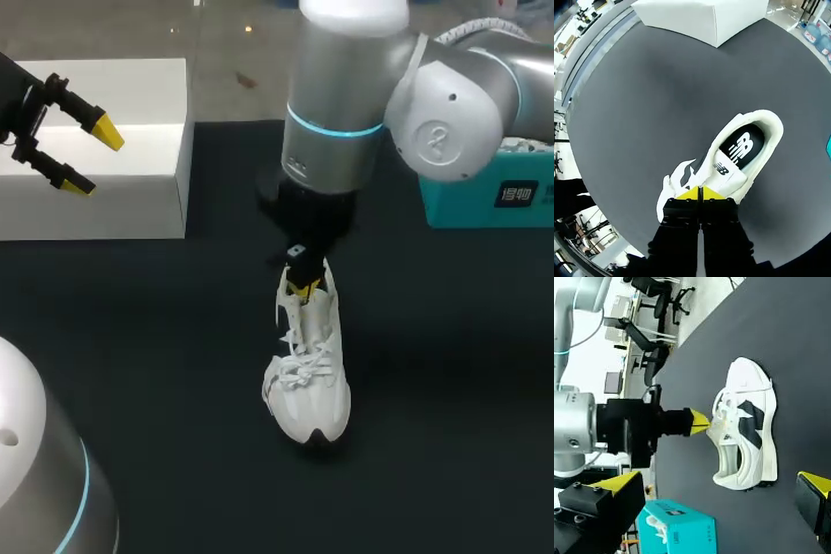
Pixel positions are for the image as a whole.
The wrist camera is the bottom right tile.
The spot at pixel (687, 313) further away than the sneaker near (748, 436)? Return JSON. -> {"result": true}
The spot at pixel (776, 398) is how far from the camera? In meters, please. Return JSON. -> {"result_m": 0.421}
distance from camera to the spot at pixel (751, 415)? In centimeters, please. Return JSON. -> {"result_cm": 40.9}
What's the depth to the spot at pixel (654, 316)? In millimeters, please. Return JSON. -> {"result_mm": 3067}
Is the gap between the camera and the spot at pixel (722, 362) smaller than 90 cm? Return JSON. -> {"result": true}
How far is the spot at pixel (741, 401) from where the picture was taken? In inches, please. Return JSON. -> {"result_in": 16.8}
